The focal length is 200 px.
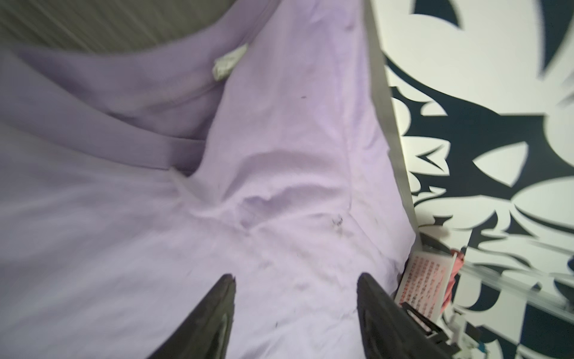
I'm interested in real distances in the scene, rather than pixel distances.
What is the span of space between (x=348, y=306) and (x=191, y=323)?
367 millimetres

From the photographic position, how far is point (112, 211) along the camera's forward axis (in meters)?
0.105

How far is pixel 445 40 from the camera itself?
0.852 feet

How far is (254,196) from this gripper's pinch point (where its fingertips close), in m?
0.087

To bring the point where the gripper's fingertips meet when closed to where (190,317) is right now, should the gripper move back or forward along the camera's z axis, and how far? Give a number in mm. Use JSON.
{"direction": "back", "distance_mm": 28}

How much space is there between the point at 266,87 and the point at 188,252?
0.125 m

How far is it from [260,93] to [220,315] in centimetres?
13.2

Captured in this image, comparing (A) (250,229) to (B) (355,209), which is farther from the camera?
(B) (355,209)

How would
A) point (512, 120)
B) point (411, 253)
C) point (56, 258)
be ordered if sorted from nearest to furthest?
point (56, 258)
point (512, 120)
point (411, 253)

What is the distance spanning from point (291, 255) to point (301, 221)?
37 mm

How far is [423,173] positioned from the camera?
0.488 metres

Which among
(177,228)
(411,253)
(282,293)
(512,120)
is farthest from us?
(411,253)

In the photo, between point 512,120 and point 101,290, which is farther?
point 512,120

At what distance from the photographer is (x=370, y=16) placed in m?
0.234

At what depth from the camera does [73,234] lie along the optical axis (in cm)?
9.7

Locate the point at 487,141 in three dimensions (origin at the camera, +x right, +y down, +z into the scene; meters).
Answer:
(0.329, -0.049, 0.342)

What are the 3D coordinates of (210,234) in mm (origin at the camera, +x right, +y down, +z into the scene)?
(-61, 43, 147)

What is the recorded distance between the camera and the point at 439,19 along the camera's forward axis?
0.246 metres

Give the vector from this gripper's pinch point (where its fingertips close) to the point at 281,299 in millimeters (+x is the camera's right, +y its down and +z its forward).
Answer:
(-13, 79, 126)

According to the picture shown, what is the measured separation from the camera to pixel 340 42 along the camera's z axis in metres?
0.206

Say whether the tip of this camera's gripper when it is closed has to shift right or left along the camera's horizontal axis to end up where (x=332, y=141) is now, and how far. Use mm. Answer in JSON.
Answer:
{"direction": "right", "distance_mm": 45}

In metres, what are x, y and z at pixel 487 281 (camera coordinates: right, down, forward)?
(0.695, 0.369, 0.719)

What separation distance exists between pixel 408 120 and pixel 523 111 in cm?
14.8

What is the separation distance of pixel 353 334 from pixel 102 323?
433mm

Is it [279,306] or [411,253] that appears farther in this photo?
[411,253]

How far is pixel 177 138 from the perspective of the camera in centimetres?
11.9

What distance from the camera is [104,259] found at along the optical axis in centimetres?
10.6
